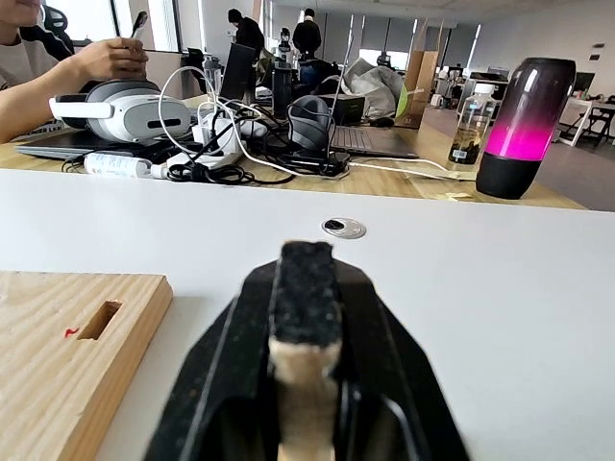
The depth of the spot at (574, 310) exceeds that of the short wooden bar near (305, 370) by 21 centimeters.
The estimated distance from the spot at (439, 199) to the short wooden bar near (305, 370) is 51 centimeters.
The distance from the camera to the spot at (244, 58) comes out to 97 centimeters.
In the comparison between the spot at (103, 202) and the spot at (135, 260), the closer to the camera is the spot at (135, 260).
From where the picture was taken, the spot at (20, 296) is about 21 centimeters away.
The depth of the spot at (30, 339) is 18 centimeters.
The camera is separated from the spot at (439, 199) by 51 centimeters.
